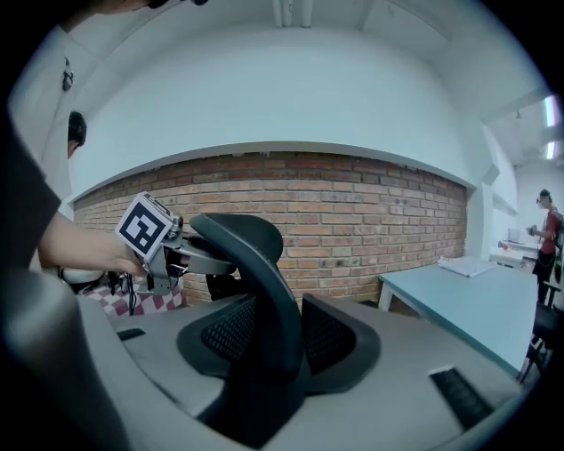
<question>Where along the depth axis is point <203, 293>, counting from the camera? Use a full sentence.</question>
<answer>The distance from the camera to point <203, 293> is 683 millimetres.</answer>
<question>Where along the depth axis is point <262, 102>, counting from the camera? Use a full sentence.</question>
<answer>The distance from the camera to point <262, 102> is 499 millimetres.</answer>
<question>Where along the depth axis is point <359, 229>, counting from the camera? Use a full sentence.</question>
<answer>The distance from the camera to point <359, 229> is 658 millimetres.</answer>
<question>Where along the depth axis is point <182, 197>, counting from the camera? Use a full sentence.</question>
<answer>The distance from the camera to point <182, 197> is 667 millimetres.</answer>
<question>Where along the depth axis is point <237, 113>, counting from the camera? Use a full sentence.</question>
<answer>The distance from the camera to point <237, 113> is 506 millimetres.</answer>
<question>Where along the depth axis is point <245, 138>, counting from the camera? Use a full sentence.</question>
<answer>The distance from the camera to point <245, 138> is 515 millimetres.</answer>
